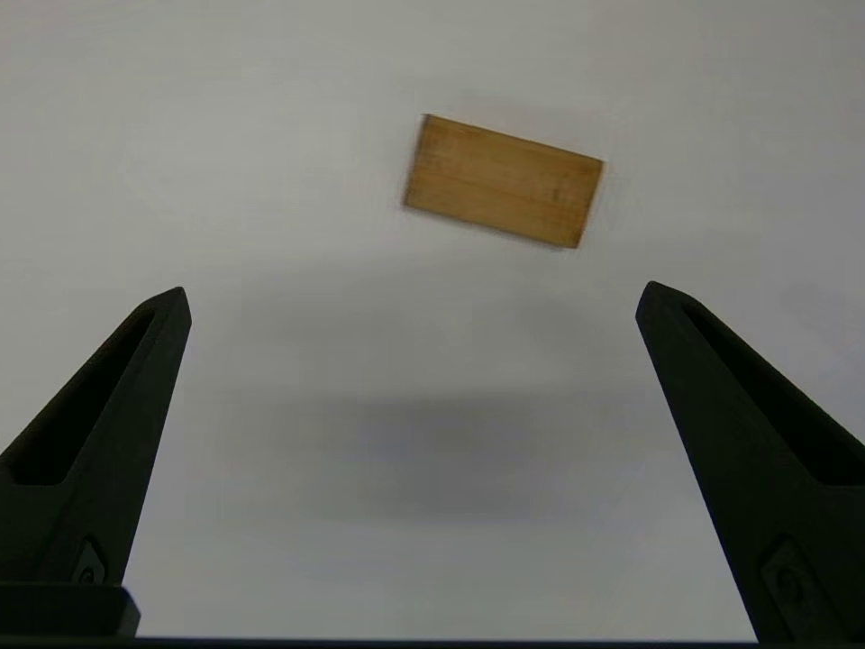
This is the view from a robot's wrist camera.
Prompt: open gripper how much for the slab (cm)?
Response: 3.2

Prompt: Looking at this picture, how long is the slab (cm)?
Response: 6.5

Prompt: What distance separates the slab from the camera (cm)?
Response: 20.5

